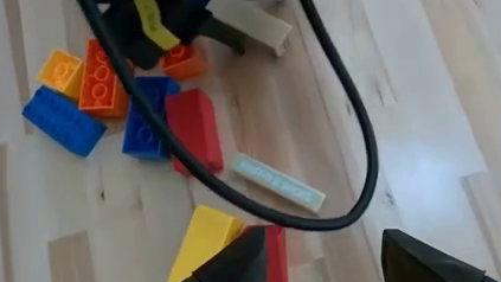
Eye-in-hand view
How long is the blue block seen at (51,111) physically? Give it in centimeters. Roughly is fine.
7 cm
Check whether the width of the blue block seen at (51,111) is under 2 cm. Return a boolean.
false
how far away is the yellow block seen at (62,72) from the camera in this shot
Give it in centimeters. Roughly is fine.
33 cm
